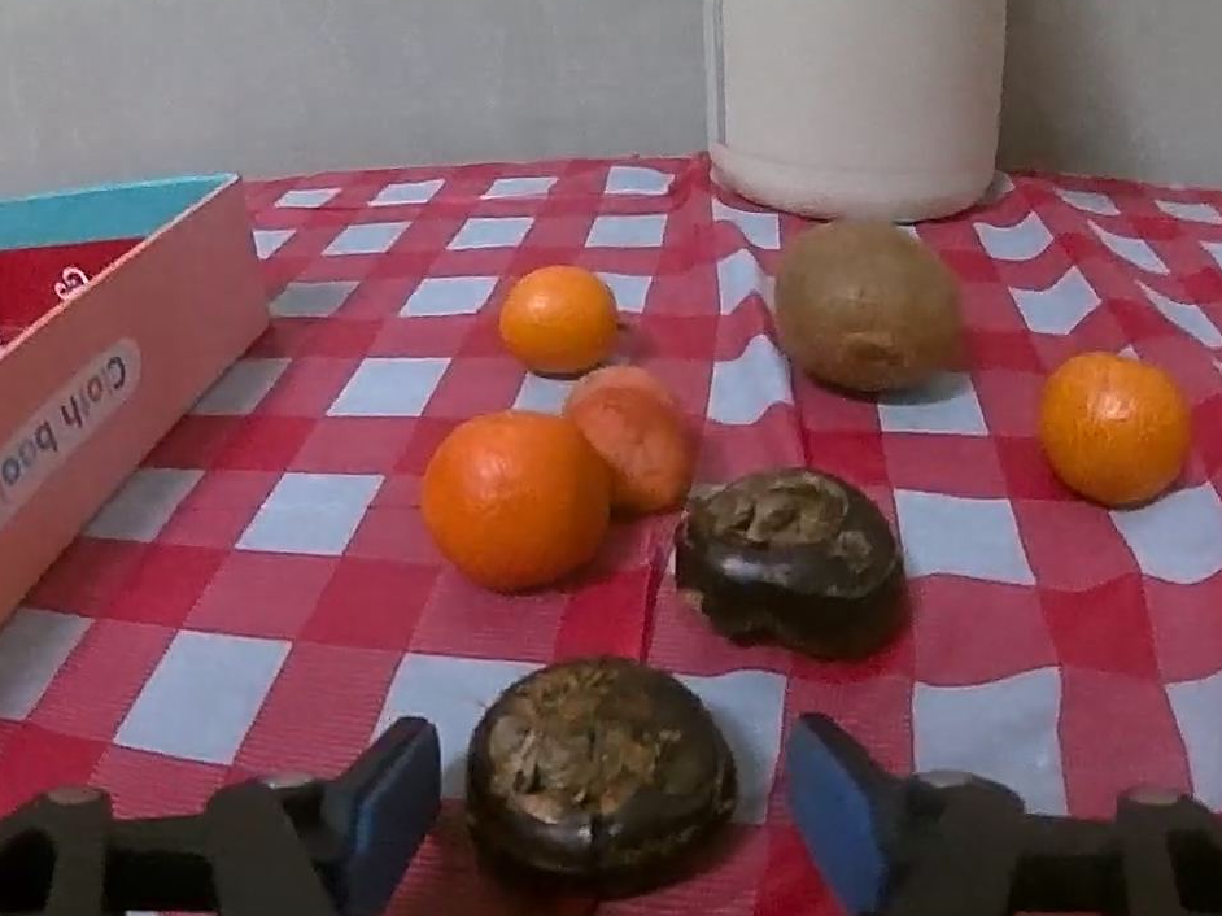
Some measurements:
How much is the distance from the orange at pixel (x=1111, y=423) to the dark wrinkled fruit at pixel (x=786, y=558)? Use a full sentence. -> distance from the orange at pixel (x=1111, y=423) to the dark wrinkled fruit at pixel (x=786, y=558) is roughly 9.0 cm
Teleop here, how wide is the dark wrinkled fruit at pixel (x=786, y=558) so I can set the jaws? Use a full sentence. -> From the image, the width of the dark wrinkled fruit at pixel (x=786, y=558) is estimated at 4.3 cm.
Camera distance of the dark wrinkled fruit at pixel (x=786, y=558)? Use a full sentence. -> The dark wrinkled fruit at pixel (x=786, y=558) appears at a camera distance of 16.9 cm.
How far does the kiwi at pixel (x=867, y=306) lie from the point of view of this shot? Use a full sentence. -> The camera is separated from the kiwi at pixel (x=867, y=306) by 23.6 cm.
